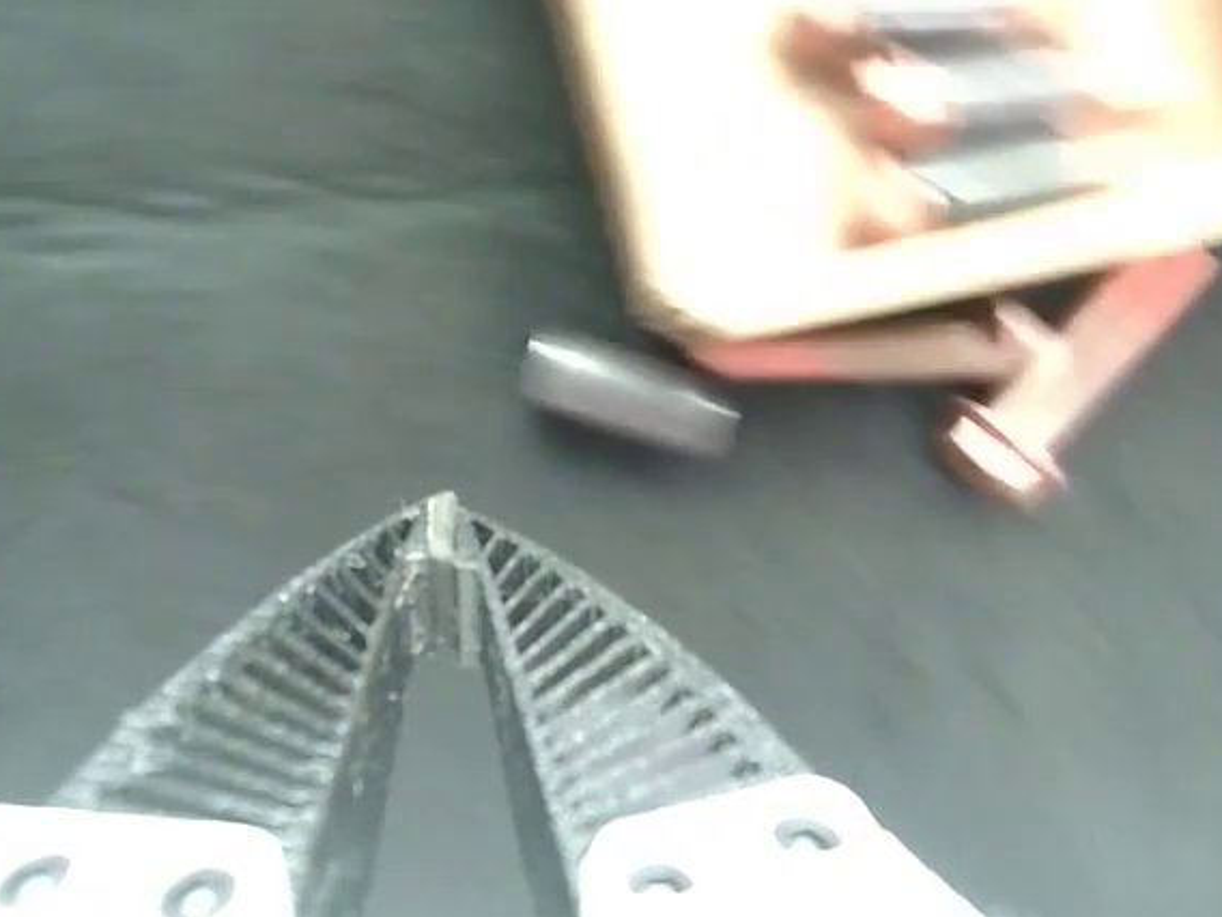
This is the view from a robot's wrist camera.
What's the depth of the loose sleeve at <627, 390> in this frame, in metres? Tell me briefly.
The loose sleeve at <627, 390> has a depth from the camera of 0.189 metres.
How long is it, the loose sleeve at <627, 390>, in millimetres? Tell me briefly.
The longest measurement of the loose sleeve at <627, 390> is around 45 millimetres.
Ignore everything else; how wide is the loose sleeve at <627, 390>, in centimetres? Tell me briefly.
The loose sleeve at <627, 390> measures 1.7 centimetres across.
